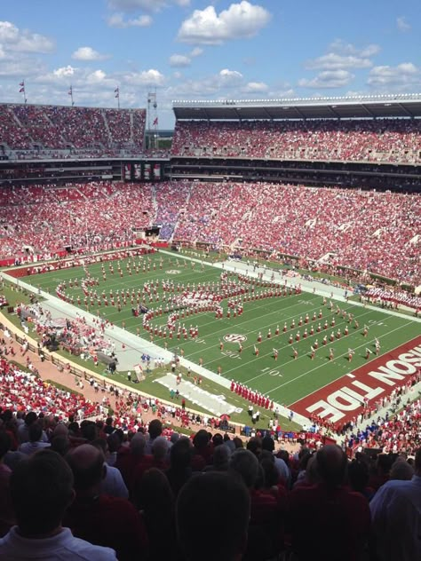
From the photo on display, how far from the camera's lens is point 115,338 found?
91.8ft

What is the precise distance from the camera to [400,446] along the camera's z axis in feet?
52.0

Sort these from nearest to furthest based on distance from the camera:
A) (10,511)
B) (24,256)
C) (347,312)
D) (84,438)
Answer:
(10,511) < (84,438) < (347,312) < (24,256)

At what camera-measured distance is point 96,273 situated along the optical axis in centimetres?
4088

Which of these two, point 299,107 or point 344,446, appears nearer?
point 344,446

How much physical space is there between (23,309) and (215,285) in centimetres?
1330

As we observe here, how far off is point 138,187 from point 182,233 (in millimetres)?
12139

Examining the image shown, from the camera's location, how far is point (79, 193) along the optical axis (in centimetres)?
5772

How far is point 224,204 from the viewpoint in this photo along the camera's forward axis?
189ft

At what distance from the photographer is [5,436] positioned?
5.19 metres

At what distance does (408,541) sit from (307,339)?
25024 mm

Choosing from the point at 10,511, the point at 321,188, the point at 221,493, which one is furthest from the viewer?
the point at 321,188

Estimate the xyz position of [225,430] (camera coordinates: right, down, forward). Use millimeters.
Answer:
(514, 5276, 18078)

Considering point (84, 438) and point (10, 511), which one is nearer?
point (10, 511)

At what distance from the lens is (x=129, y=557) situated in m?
3.17

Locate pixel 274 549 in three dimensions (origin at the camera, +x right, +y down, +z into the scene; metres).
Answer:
(0.47, 1.97, 3.78)

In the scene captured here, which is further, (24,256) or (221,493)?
(24,256)

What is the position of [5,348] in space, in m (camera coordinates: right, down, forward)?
(-9.96, 3.31, 25.09)

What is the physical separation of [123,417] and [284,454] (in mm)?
10412

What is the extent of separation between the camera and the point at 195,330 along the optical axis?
28.9 m

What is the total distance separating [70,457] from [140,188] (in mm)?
60688

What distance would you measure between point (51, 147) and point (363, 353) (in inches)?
1817

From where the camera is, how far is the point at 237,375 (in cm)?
2378
